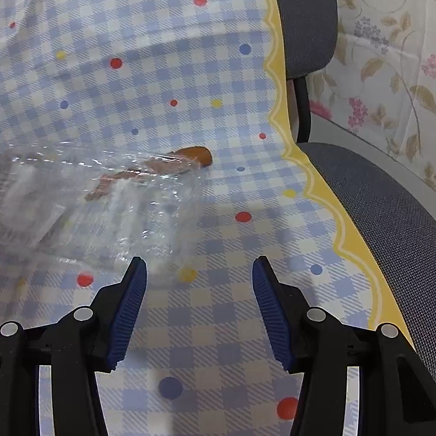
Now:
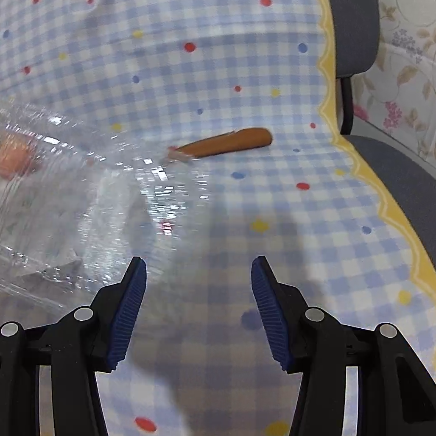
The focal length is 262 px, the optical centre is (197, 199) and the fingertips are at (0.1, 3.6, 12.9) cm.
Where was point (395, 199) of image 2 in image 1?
[355, 224]
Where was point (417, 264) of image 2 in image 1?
[378, 307]
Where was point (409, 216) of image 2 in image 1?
[372, 244]
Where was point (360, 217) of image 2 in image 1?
[309, 252]
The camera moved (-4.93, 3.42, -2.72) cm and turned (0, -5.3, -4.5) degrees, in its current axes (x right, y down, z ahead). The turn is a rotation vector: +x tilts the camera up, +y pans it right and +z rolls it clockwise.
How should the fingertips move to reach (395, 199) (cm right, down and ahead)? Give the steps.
In image 1: (355, 224)
Lens distortion: too large to triangulate
Estimated depth ≈ 21.9 cm
Right of the camera ≈ 20.9 cm
Down from the camera ≈ 0.1 cm
From the fingertips = (right, down, depth) − fingertips = (20.9, 0.1, 21.9) − (0.1, 3.6, 12.9) = (20.8, -3.5, 9.0) cm
Between the fingers? no
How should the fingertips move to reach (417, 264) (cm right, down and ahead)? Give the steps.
In image 1: (378, 307)
Lens distortion: too large to triangulate
Estimated depth ≈ 15.8 cm
Right of the camera ≈ 18.6 cm
Down from the camera ≈ 5.6 cm
From the fingertips = (right, down, depth) − fingertips = (18.6, 5.6, 15.8) − (0.1, 3.6, 12.9) = (18.5, 2.0, 2.9) cm
Between the fingers? no
